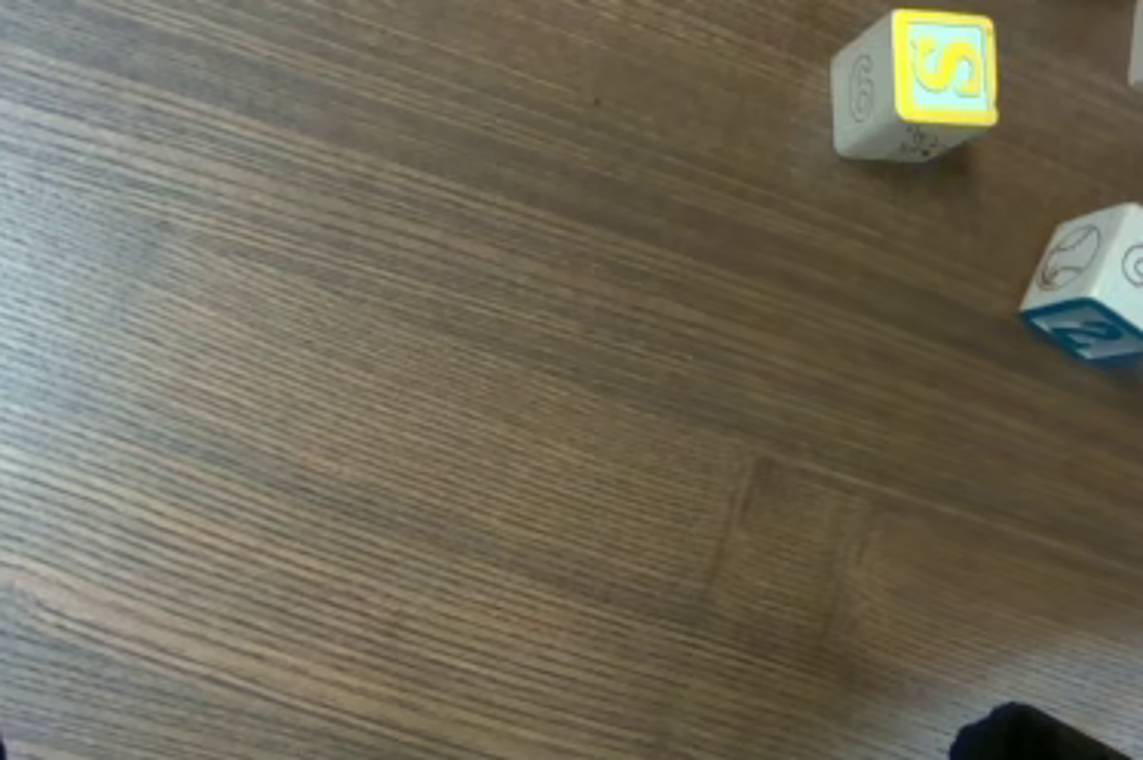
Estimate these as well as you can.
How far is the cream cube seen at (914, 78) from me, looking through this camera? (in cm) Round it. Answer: Measured from the camera, the cream cube seen at (914, 78) is 25 cm away.
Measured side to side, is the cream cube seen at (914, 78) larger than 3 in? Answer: no
